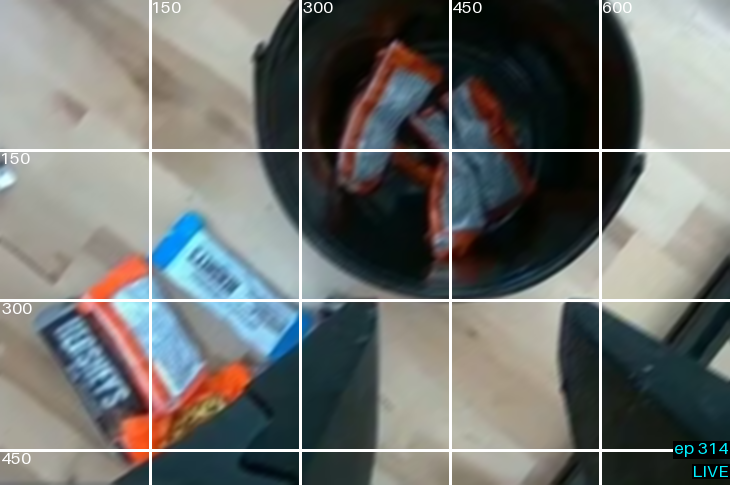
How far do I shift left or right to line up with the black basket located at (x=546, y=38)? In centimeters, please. 4.7 to the right
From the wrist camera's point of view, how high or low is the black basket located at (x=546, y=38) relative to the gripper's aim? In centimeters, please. 1.7 up
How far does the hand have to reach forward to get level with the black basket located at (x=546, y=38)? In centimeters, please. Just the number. 25.3
